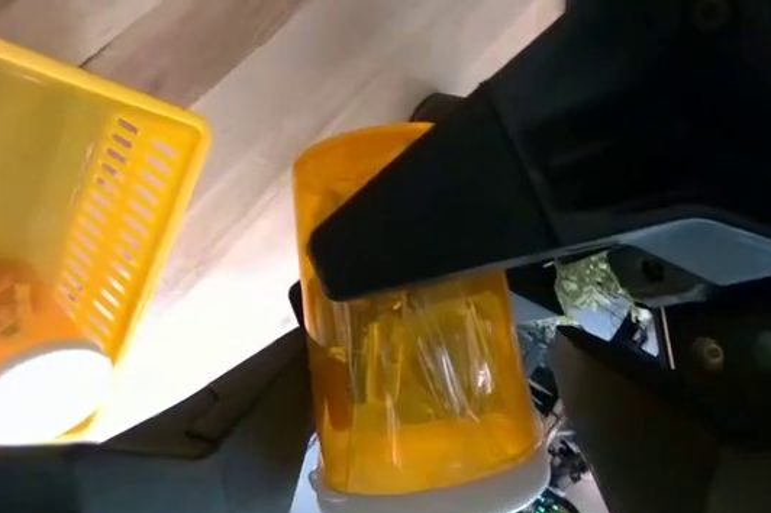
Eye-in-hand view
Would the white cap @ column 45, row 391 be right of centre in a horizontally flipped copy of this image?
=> yes
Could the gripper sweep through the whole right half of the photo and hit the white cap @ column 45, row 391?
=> no
